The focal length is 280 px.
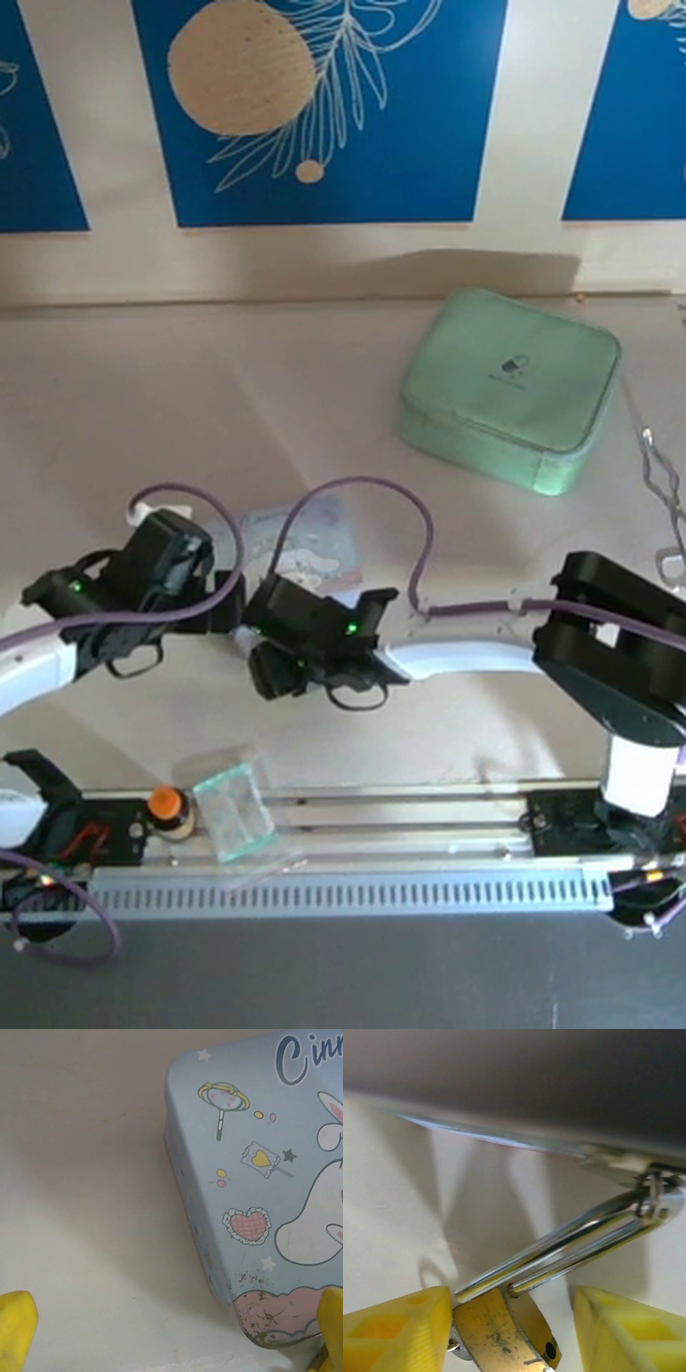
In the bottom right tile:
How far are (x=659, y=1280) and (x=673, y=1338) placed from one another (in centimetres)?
2.5

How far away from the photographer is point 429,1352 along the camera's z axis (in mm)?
72

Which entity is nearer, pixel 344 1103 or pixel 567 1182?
pixel 567 1182

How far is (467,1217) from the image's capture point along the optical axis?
102 millimetres

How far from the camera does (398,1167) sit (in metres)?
0.108

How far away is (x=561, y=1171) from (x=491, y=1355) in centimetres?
6.2

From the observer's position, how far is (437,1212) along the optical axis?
4.13 inches

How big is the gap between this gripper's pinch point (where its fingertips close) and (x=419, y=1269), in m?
0.040

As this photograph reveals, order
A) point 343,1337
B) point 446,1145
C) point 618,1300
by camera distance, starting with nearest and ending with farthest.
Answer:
1. point 343,1337
2. point 618,1300
3. point 446,1145

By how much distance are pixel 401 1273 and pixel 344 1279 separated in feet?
0.097

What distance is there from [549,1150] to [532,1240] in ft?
0.101

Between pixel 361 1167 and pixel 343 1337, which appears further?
pixel 361 1167

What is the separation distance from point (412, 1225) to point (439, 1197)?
1.7 centimetres

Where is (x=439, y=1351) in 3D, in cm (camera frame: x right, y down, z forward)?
(-2.2, 4.5, 8.2)

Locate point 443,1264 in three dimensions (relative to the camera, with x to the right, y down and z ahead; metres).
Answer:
(-0.027, 0.024, 0.106)

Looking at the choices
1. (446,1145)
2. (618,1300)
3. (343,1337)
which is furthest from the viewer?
(446,1145)

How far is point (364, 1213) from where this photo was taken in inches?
4.47

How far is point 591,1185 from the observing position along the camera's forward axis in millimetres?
90

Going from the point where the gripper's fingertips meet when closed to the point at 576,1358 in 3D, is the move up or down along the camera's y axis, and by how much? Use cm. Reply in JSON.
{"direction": "down", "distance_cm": 2.0}

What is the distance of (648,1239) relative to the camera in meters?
0.087

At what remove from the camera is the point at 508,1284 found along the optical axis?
8.8 cm

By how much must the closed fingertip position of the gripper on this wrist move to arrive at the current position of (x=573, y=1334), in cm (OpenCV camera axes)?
(2.0, 1.1, 0.1)

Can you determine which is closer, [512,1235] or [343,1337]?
[343,1337]

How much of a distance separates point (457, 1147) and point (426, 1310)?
5.6 centimetres

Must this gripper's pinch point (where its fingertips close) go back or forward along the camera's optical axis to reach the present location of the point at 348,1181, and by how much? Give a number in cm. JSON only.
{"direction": "forward", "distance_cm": 2.1}

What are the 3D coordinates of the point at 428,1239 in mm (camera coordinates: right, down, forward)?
(-33, 15, 107)

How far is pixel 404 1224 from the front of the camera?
109 mm
